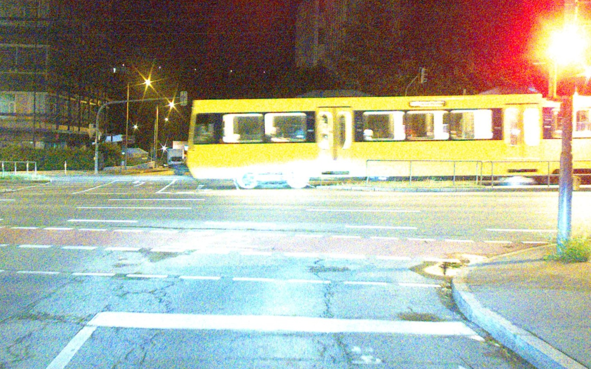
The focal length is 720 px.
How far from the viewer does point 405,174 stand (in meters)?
28.2

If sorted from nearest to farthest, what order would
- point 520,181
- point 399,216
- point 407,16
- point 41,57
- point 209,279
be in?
point 209,279, point 399,216, point 520,181, point 41,57, point 407,16

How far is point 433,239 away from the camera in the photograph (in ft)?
44.2

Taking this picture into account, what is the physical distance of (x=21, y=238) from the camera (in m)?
12.5

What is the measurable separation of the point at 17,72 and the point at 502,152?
1791 inches

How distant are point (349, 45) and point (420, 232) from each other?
141 feet

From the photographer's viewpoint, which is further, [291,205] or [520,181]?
[520,181]

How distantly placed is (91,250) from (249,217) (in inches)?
243

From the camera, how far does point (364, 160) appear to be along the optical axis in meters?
28.1

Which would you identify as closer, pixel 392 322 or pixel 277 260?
pixel 392 322

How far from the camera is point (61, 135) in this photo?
65.0 metres

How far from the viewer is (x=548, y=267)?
32.7 feet

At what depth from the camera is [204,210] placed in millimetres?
18497

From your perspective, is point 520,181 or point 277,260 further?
point 520,181

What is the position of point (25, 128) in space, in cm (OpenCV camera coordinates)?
(-2301, -452, 6019)

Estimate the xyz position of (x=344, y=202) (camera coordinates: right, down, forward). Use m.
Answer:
(1.47, 0.50, 21.85)

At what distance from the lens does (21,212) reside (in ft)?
60.1

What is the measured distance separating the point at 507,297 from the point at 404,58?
52528mm

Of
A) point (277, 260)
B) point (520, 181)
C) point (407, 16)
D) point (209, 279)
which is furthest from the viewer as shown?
point (407, 16)

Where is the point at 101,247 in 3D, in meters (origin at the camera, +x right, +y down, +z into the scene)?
(-3.13, 0.97, 11.49)

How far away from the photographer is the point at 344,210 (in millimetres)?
18917

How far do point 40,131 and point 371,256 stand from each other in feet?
176

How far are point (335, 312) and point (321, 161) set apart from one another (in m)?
21.1
